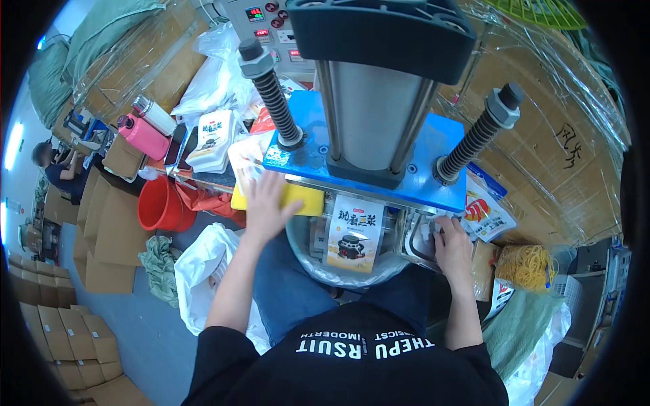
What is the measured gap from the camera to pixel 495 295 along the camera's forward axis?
290 mm

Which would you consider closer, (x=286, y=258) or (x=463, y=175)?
(x=463, y=175)

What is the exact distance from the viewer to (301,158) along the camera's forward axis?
0.225m

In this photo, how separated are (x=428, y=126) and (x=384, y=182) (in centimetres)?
10.0

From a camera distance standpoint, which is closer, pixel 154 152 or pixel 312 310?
pixel 312 310

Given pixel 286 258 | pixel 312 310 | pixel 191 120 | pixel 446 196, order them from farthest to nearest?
1. pixel 191 120
2. pixel 286 258
3. pixel 312 310
4. pixel 446 196

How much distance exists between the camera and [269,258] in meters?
0.468

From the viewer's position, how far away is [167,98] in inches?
22.34

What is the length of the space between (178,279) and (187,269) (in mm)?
60

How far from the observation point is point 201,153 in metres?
0.455

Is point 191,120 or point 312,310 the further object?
point 191,120

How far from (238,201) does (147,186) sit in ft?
3.472

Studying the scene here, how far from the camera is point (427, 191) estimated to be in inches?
7.77

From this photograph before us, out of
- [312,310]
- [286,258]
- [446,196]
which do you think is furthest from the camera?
[286,258]

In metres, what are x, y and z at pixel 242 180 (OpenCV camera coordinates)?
(-0.172, -0.043, 0.442)

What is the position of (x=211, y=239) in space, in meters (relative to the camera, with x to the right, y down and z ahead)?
(-0.410, 0.154, 0.705)

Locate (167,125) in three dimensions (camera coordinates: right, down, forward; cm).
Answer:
(-53.6, -26.0, 55.4)

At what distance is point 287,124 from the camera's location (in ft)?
0.677

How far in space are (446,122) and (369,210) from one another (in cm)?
20.8

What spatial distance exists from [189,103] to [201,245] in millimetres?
519

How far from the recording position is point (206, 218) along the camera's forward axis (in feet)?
4.325

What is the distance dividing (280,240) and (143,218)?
1.055m

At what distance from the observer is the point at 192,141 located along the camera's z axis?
596 millimetres
